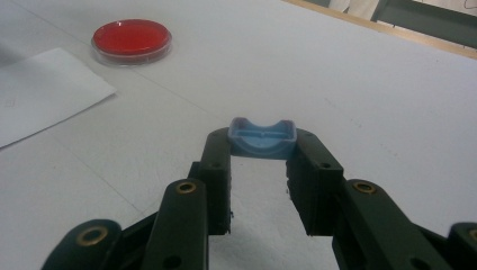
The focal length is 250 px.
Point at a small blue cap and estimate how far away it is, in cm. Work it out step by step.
Position in the image: (257, 142)
Opposite edges: (228, 136), (295, 140)
Apparent size = √((295 − 228)² + (140 − 136)²) = 67 px
True size ≈ 2.2 cm
Distance = focal length × true size ÷ apparent size = 250 × 2.2 ÷ 67 = 8.2 cm
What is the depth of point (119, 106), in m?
0.201
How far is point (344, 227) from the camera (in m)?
0.064
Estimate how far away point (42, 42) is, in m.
0.259
